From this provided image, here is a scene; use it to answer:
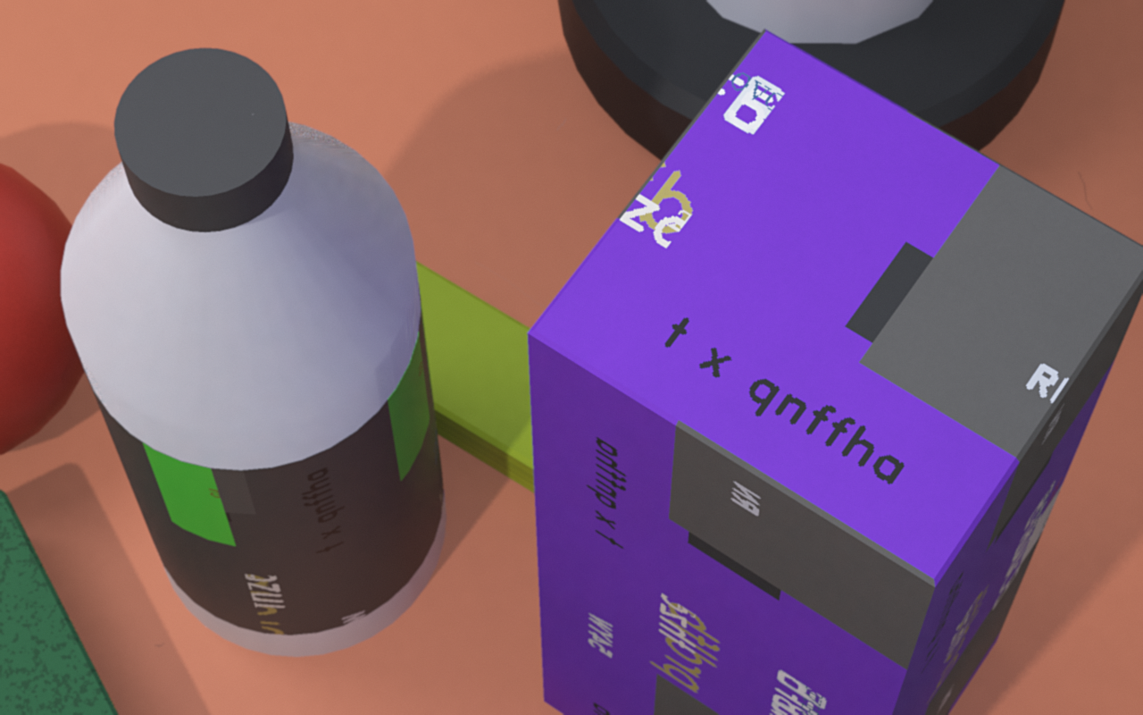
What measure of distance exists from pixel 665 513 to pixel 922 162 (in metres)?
0.075

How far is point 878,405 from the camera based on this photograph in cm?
42.5

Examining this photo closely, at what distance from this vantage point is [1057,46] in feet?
2.234

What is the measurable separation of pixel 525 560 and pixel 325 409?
0.133m

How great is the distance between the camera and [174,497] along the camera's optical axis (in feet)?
1.752

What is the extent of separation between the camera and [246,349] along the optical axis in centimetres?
48.5

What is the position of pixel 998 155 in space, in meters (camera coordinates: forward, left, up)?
(0.667, -0.108, 0.051)

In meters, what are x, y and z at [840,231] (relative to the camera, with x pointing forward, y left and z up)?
(0.439, -0.045, 0.021)

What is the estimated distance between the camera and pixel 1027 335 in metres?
0.430

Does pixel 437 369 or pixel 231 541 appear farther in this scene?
pixel 437 369

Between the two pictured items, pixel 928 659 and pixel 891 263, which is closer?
pixel 891 263

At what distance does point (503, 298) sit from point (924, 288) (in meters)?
0.229

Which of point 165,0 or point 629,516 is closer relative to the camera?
point 629,516

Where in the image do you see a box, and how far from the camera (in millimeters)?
(810, 408), 425 millimeters

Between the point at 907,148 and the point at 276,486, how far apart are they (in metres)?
0.150

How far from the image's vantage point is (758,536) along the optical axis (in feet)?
1.447

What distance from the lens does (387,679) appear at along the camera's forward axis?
608mm

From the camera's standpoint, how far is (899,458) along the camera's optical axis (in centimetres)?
42.1
